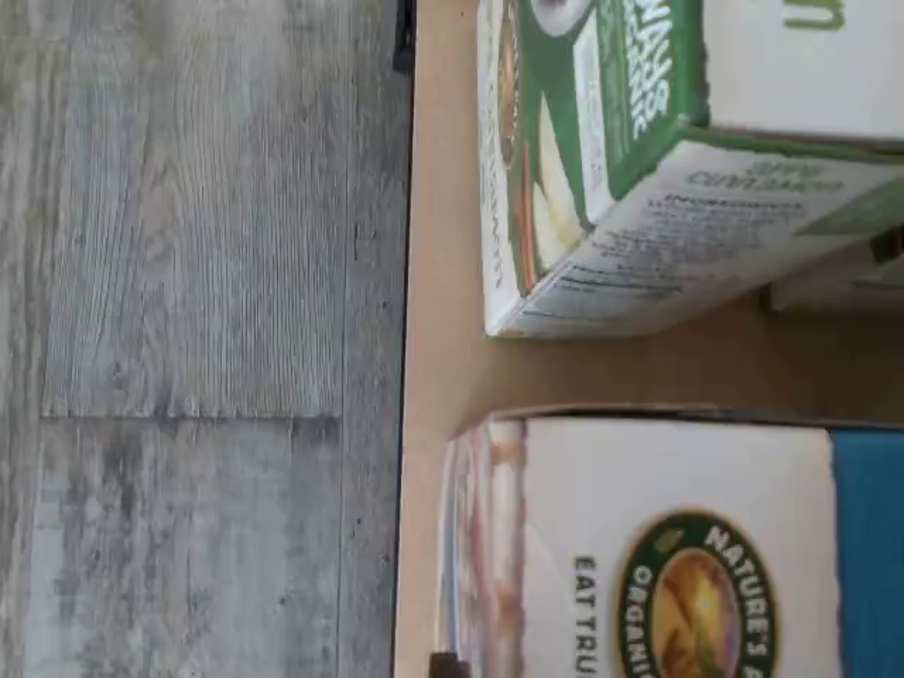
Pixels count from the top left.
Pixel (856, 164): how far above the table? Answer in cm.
Approx. 19.5 cm
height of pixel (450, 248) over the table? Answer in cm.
Approx. 0.0 cm
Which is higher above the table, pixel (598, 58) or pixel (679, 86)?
Pixel (679, 86)
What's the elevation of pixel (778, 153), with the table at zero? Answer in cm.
Approx. 19.8 cm
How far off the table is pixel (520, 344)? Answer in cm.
Approx. 0.0 cm
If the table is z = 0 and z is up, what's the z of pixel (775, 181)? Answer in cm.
Approx. 18.7 cm
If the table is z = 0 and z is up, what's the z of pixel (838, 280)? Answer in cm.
Approx. 5.2 cm
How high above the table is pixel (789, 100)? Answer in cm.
Approx. 20.2 cm
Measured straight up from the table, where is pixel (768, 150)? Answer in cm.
Approx. 19.9 cm
